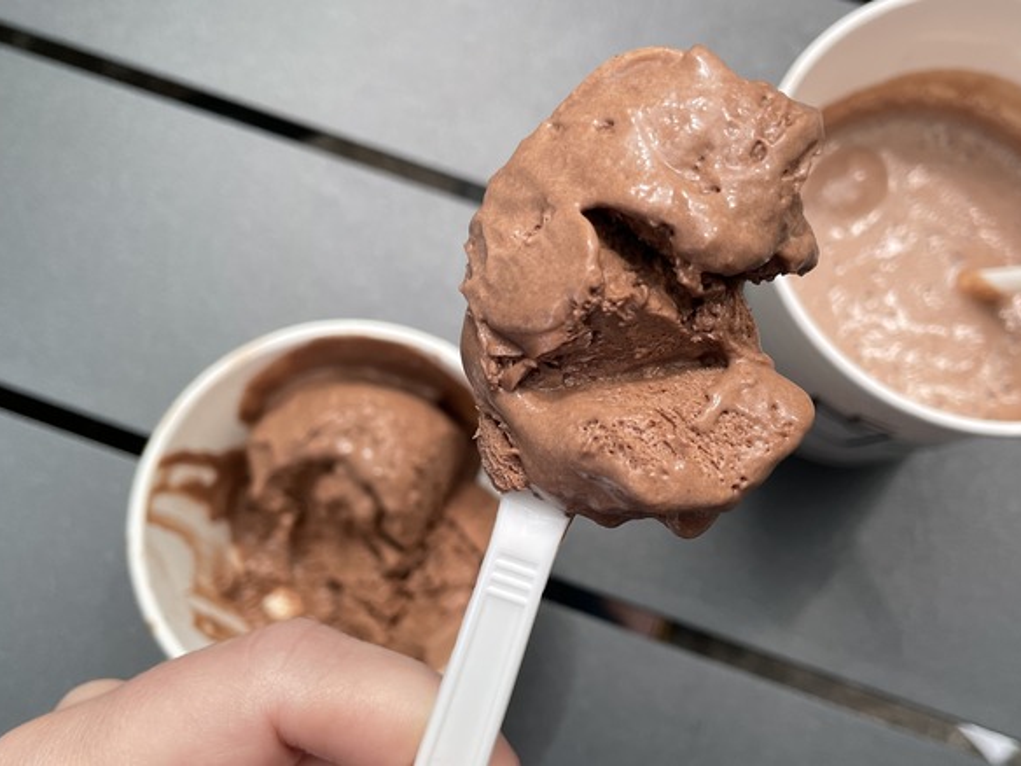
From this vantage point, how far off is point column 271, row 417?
About 0.275 m
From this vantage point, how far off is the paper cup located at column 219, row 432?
About 0.274 m
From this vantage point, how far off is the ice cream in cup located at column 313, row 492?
About 0.277 m
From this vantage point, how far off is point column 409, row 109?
About 0.320 m
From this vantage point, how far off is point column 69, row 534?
About 0.306 m
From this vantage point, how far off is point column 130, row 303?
About 0.313 m
